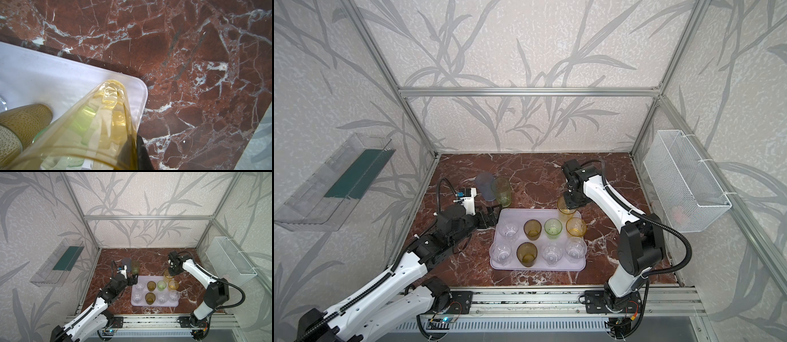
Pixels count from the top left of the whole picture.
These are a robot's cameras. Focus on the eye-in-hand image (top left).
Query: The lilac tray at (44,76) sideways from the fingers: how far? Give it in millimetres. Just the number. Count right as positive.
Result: -179
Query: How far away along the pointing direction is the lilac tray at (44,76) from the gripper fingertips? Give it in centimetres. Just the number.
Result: 11.5
